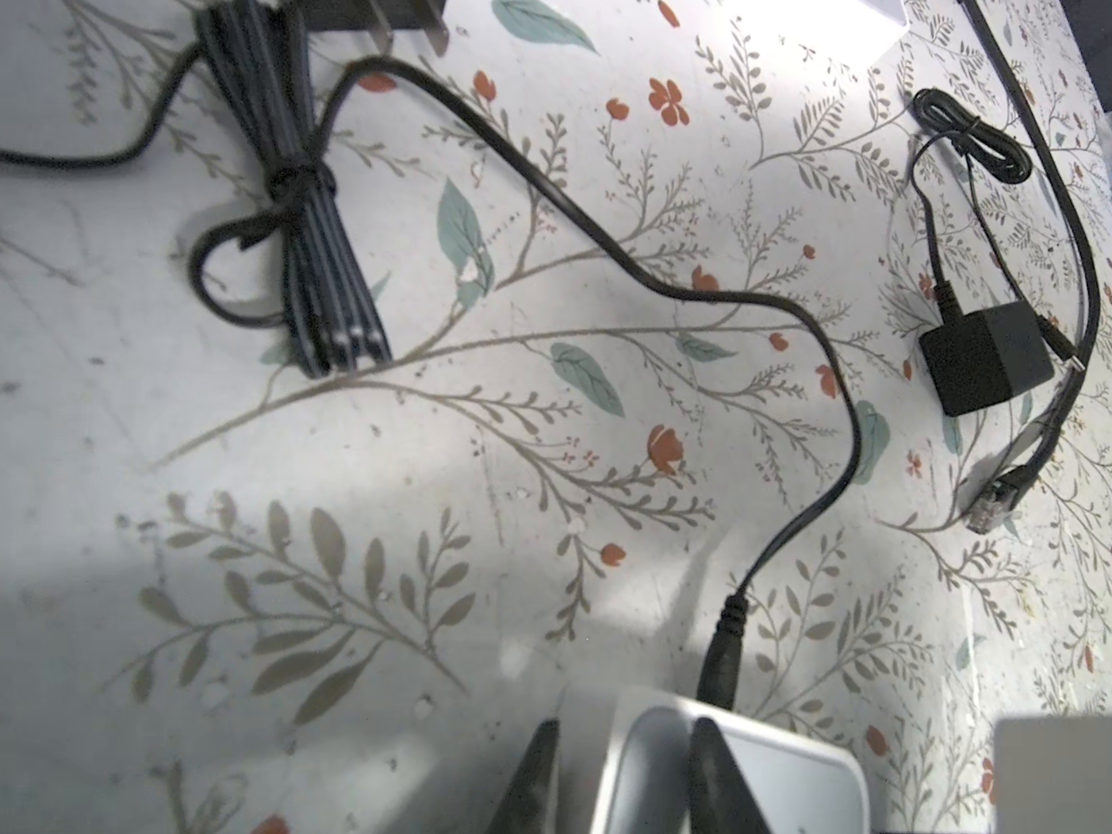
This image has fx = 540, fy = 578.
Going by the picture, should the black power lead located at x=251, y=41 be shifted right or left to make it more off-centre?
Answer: Left.
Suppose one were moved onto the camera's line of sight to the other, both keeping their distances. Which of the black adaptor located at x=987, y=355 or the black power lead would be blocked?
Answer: The black adaptor.
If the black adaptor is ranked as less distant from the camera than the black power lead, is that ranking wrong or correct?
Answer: Wrong.
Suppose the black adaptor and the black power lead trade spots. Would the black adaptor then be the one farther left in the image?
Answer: Yes.
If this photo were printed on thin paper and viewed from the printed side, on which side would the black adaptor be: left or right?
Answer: Right.
